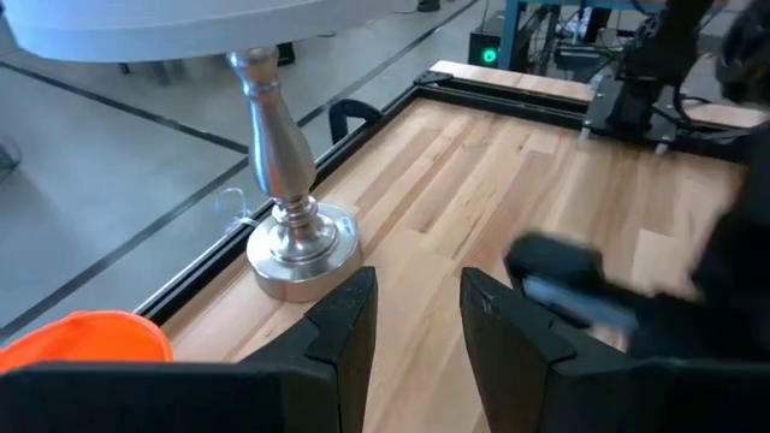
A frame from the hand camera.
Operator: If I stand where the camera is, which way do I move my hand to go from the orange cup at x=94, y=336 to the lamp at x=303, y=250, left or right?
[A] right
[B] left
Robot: [A] right
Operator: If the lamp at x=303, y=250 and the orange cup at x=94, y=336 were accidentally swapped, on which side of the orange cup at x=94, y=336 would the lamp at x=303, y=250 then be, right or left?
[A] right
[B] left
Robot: [B] left
